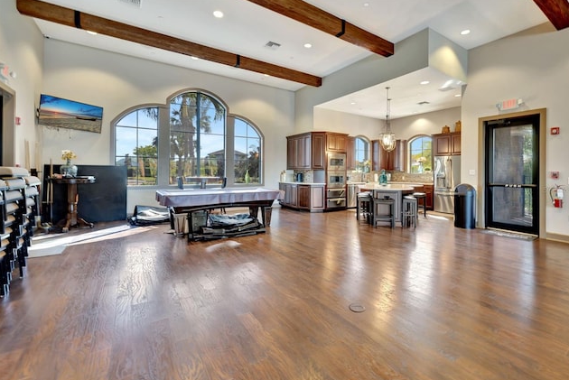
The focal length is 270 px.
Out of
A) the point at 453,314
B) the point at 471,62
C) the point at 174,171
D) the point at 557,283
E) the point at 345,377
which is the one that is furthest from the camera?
the point at 174,171

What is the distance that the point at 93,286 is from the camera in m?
2.82

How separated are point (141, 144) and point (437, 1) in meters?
7.38

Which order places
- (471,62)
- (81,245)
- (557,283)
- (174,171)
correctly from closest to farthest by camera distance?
(557,283) < (81,245) < (471,62) < (174,171)

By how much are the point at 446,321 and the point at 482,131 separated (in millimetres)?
5310

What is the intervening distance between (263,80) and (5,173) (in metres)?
7.38

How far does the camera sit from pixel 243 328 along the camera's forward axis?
82.1 inches

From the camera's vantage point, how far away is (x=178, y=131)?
7.93 m

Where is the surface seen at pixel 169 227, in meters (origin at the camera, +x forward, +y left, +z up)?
(5.89, 2.48, -0.82)

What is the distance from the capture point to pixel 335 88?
799cm

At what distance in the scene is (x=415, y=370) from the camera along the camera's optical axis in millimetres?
1622

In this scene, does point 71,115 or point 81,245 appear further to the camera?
point 71,115

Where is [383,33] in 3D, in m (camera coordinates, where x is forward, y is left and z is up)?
(5.75, -2.10, 3.31)

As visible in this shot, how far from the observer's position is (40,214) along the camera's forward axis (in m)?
5.82

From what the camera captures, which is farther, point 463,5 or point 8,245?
point 463,5

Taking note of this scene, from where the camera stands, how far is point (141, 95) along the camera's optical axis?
288 inches

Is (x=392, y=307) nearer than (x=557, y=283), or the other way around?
(x=392, y=307)

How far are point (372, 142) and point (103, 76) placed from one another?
888cm

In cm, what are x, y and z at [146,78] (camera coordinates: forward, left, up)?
(736, 371, 300)

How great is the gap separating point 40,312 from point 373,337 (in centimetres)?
268

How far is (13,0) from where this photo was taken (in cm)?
469

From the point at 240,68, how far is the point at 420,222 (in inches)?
242

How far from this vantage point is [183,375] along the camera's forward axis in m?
1.58
